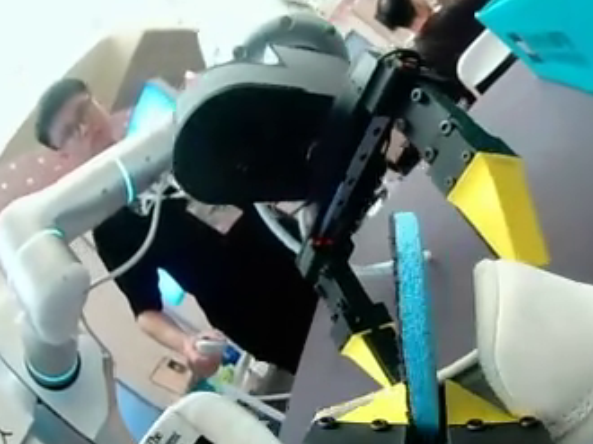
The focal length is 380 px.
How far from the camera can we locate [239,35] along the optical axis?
0.224 meters

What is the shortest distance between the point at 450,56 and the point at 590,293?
5.718ft

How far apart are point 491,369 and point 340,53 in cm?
22.2

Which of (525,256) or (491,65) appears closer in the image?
(525,256)

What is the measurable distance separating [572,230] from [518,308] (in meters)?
0.209

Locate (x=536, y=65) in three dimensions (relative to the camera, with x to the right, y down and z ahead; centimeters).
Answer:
(30.9, -22.6, 41.1)

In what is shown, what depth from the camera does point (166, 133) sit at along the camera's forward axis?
65.9 centimetres

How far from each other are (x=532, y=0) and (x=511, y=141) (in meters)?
0.234

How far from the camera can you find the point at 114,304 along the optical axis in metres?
2.455

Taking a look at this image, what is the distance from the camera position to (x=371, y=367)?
6.64 inches

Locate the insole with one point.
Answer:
(410, 274)

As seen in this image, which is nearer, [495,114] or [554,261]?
[554,261]

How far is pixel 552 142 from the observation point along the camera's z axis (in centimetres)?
31.9

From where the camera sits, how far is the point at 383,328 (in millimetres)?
181

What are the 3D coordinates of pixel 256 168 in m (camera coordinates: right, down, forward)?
(-0.020, -0.026, 0.183)

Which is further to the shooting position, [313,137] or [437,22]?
[437,22]

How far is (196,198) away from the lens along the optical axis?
0.184m

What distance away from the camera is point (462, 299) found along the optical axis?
30.9 cm
